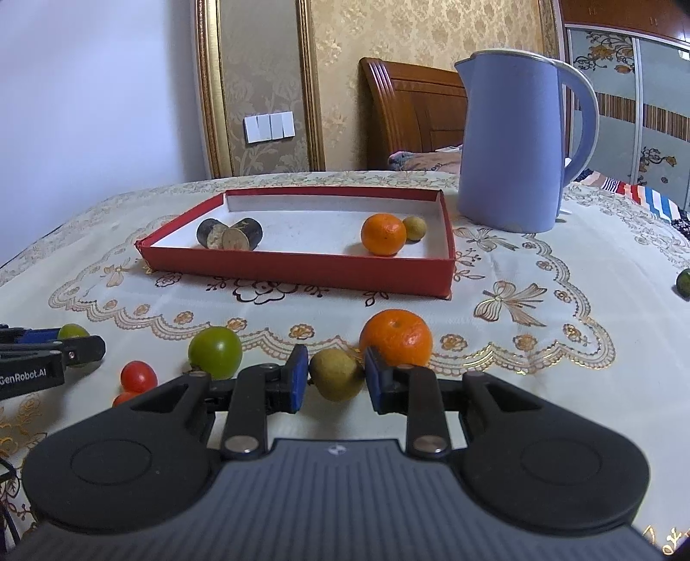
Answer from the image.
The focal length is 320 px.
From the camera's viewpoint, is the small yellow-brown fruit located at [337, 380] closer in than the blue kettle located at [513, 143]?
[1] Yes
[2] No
[1]
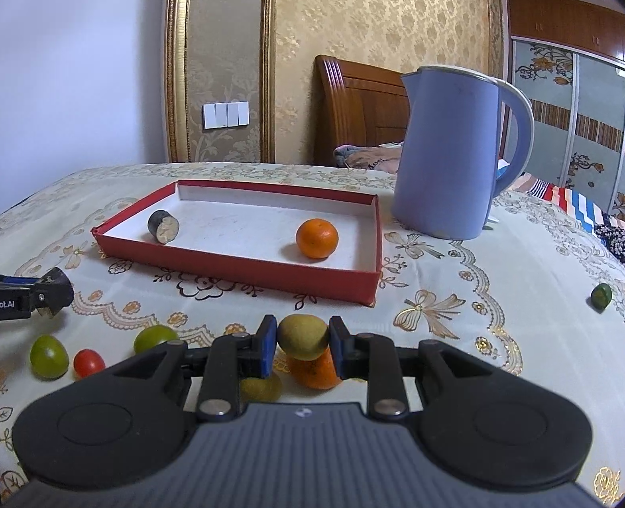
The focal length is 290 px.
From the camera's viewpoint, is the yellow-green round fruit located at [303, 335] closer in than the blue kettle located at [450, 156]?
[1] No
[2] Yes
[2]
